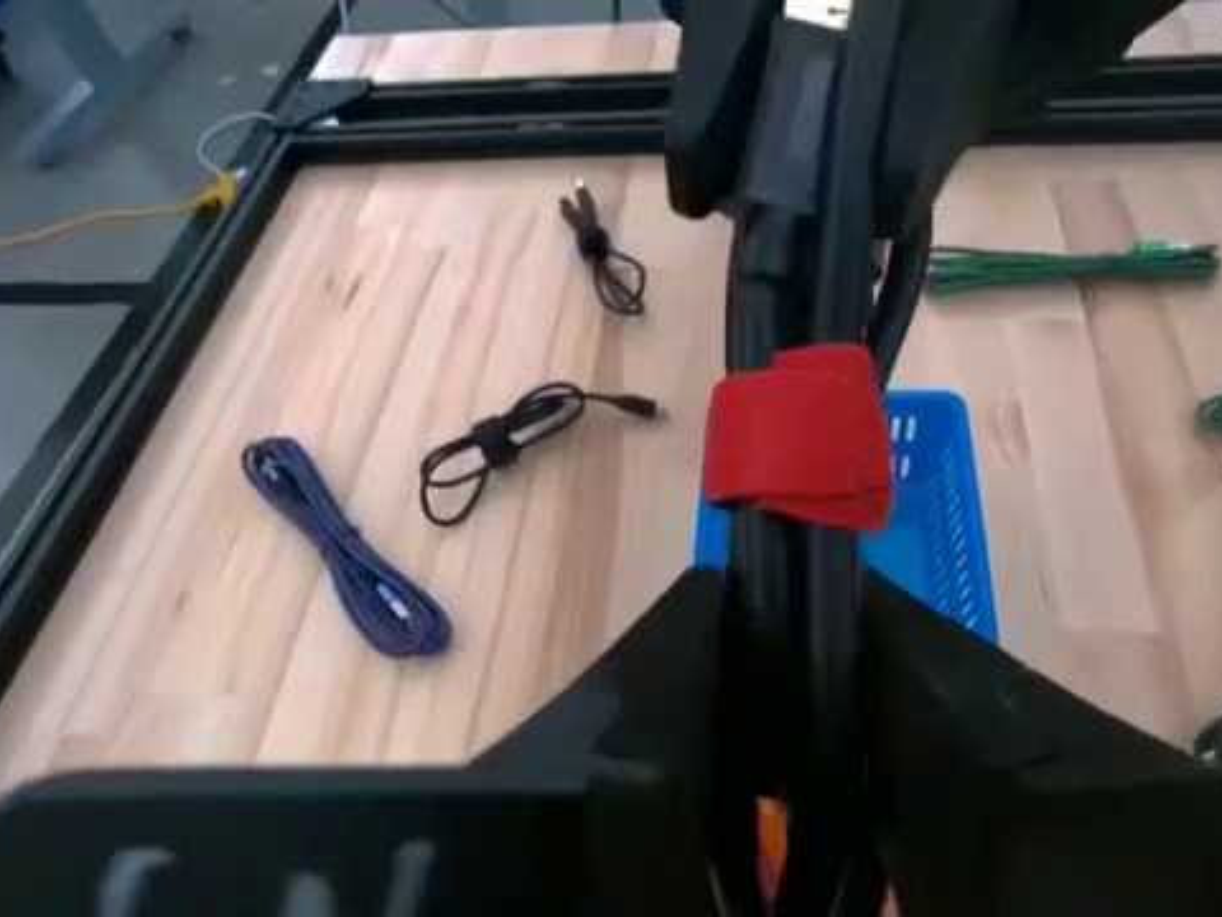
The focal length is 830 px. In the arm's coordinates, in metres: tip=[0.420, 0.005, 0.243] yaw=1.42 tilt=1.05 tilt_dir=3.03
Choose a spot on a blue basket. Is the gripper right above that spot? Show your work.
Blue basket: pixel (927, 551)
Going straight down, the gripper lands at: (787, 610)
Offset right in the image ≈ 0.073 m
Offset up in the image ≈ 0.159 m
Image right, in the arm's axes = (cos(yaw), sin(yaw)) = (cos(1.42), sin(1.42)) = (0.150, 0.989)
Image up, in the arm's axes = (-sin(yaw), cos(yaw)) = (-0.989, 0.150)
Move = offset right · image right + offset up · image up = 0.073 · (0.150, 0.989) + 0.159 · (-0.989, 0.150) = (-0.146, 0.096) m
Goal = tip + move = (0.420, 0.005) + (-0.146, 0.096) = (0.274, 0.101) m
Distance to move = √((-0.146)² + 0.096²) = 0.175 m
Lined up (within 0.02 m)? 0.175 ≥ 0.02, so no
